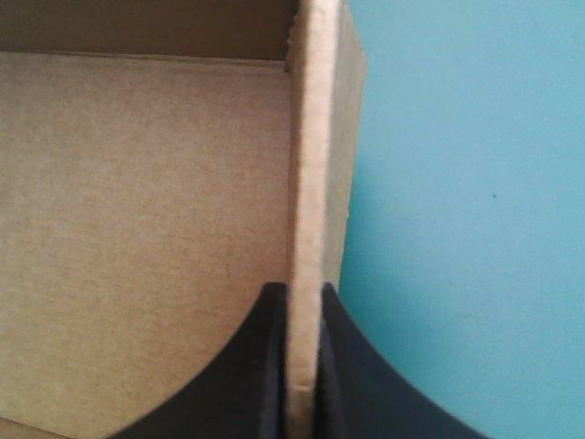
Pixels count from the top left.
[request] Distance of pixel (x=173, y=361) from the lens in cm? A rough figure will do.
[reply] approximately 18 cm
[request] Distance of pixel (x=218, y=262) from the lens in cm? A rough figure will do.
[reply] approximately 18 cm
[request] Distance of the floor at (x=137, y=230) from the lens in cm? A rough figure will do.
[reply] approximately 18 cm
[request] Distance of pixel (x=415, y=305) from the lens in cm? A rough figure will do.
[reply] approximately 24 cm
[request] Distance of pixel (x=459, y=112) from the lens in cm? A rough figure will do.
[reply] approximately 26 cm
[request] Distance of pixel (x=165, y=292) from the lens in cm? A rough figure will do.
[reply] approximately 18 cm
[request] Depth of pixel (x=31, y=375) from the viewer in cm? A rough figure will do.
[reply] approximately 18 cm
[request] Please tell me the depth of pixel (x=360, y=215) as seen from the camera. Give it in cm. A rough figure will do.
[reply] approximately 26 cm
